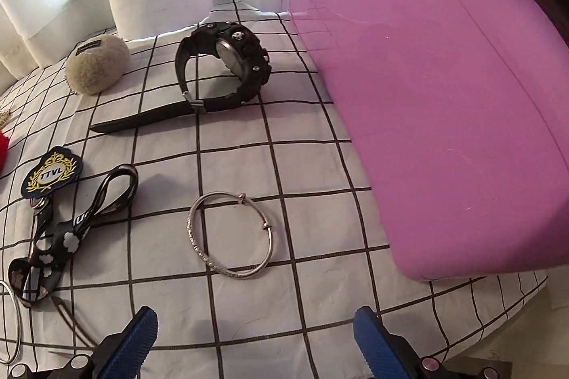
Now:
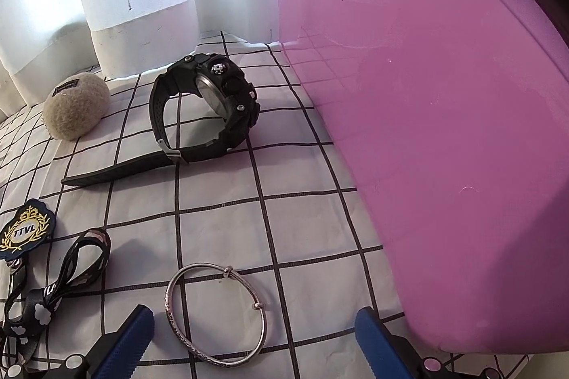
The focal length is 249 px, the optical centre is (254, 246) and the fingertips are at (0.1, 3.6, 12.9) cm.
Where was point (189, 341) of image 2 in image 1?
[207, 255]
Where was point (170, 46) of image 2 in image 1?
[185, 12]
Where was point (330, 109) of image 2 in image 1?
[332, 74]
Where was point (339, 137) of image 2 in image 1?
[339, 97]
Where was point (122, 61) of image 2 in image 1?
[140, 25]
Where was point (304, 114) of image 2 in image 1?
[309, 77]
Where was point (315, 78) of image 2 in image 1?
[320, 47]
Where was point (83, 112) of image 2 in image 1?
[107, 69]
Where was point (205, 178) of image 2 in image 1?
[222, 125]
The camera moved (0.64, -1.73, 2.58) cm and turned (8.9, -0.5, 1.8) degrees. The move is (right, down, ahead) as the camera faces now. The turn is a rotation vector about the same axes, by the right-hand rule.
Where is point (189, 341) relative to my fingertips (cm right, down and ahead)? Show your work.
Same point in image 1: (207, 255)
Lens distortion: too large to triangulate
Depth by eye: about 10.8 cm
Right of the camera: about -3.0 cm
Down from the camera: about 4.5 cm
From the fingertips = (right, down, depth) - fingertips = (-3.0, 4.5, 10.8) - (0.1, 3.6, 12.9) = (-3.1, 0.9, -2.1) cm
Between the fingers? maybe
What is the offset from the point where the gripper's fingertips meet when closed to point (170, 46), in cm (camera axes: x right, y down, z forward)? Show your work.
Same point in image 1: (185, 12)
Lens distortion: too large to triangulate
Depth by eye: about 18.0 cm
Right of the camera: about -8.5 cm
Down from the camera: about -20.2 cm
From the fingertips = (right, down, depth) - fingertips = (-8.5, -20.2, 18.0) - (0.1, 3.6, 12.9) = (-8.6, -23.8, 5.1) cm
Between the fingers? no
